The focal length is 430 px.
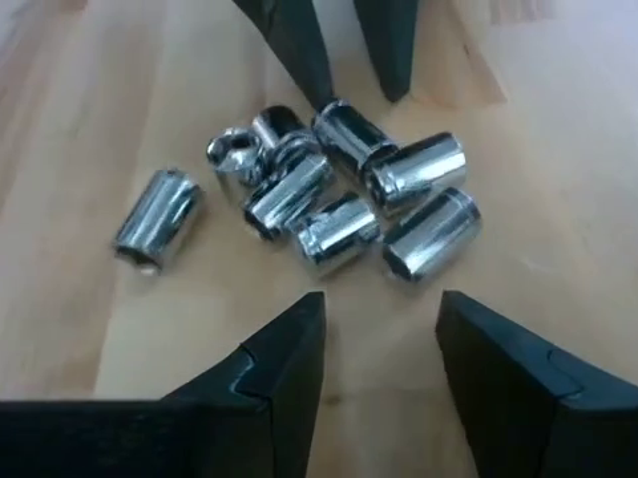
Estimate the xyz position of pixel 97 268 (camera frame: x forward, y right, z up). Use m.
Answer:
(0.127, -0.062, -0.008)

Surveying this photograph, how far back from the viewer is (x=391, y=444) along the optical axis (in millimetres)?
91

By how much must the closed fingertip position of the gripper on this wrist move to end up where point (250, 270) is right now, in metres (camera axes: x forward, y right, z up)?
(0.011, -0.038, 0.009)

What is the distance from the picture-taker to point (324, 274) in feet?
0.368

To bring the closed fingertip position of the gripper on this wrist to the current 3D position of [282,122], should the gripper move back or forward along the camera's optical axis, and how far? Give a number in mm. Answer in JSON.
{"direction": "forward", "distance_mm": 22}

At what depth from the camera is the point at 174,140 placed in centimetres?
15.2

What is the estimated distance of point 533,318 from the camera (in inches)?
3.95

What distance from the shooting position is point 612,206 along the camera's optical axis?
0.114m

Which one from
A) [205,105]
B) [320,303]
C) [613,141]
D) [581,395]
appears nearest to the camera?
[581,395]

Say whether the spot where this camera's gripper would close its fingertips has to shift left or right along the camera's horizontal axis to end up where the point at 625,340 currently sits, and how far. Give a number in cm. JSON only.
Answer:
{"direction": "right", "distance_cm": 5.1}

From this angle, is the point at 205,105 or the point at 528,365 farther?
the point at 205,105

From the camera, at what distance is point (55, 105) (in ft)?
0.561

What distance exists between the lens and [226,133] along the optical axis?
0.131 metres

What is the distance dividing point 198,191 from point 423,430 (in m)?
0.086

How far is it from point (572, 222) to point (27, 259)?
155 millimetres

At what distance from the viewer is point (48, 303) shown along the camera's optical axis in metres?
0.123

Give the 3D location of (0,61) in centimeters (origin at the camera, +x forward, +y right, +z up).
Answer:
(19.3, -13.3, 7.5)

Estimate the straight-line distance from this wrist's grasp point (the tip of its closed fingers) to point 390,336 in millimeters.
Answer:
8

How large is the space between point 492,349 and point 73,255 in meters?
0.116

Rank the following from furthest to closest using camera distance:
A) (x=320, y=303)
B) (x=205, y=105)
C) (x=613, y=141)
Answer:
(x=205, y=105), (x=613, y=141), (x=320, y=303)

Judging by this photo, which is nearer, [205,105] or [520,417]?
[520,417]

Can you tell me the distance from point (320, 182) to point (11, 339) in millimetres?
89

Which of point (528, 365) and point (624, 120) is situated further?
point (624, 120)

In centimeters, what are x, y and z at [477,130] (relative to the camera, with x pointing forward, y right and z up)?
(13.6, 5.2, 3.5)

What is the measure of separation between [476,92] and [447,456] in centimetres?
11.7

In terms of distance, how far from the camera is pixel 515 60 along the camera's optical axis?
0.503ft

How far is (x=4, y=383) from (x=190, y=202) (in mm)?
62
